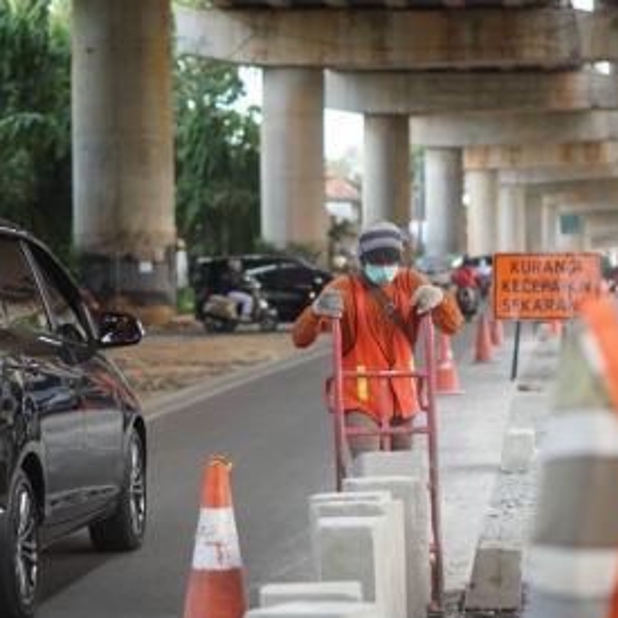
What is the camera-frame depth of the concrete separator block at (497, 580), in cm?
1023.4
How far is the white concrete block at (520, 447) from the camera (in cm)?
1612.5
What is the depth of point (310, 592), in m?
7.043
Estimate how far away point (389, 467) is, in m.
10.062
